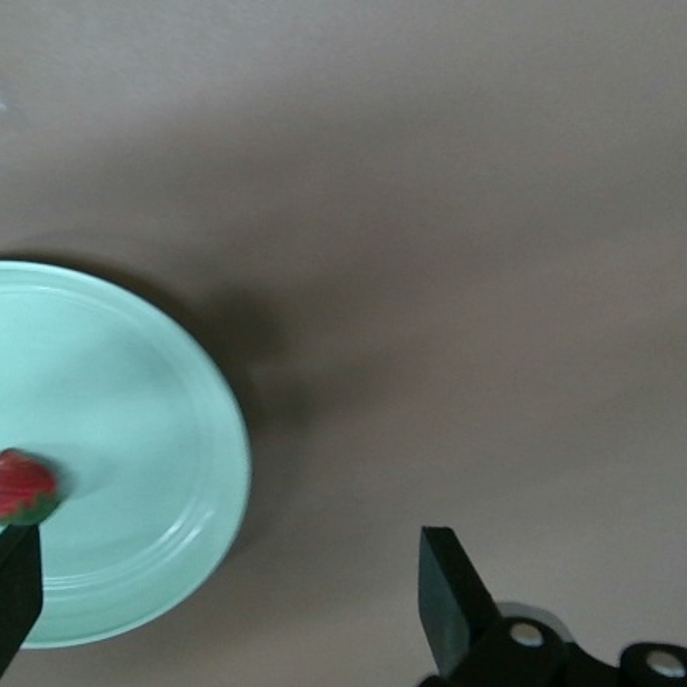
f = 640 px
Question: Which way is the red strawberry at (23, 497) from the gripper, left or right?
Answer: left

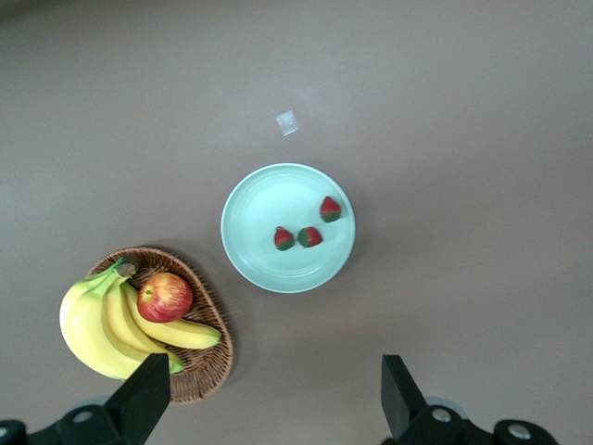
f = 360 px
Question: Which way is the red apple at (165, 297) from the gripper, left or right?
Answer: left

